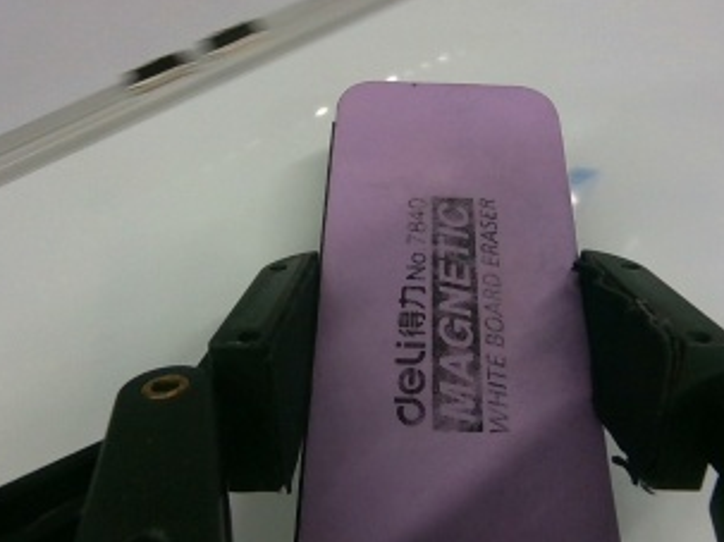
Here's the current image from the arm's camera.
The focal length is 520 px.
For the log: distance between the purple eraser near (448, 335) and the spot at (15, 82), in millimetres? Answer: Looks like 186mm.
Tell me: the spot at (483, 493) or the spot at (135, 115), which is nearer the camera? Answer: It looks like the spot at (483, 493) is nearer.
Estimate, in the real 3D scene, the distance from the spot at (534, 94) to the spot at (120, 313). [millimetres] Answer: Close to 113mm.
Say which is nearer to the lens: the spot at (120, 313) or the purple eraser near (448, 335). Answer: The closer one is the purple eraser near (448, 335).
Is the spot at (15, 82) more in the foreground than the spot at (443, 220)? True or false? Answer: False
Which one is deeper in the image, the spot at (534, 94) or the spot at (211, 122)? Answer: My answer is the spot at (211, 122).
